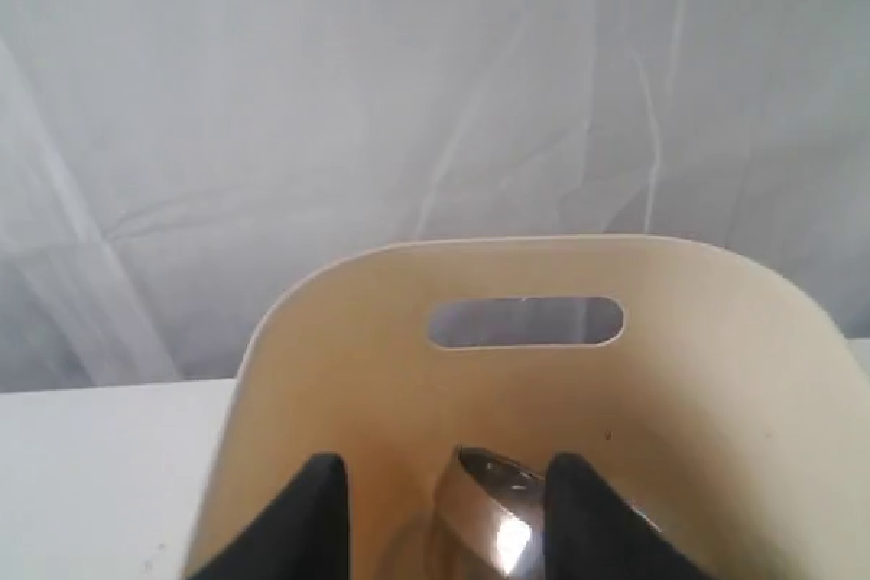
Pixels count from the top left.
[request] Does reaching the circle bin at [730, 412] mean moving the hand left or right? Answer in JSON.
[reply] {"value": "right"}
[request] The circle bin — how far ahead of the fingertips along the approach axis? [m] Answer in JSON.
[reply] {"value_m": 0.132}
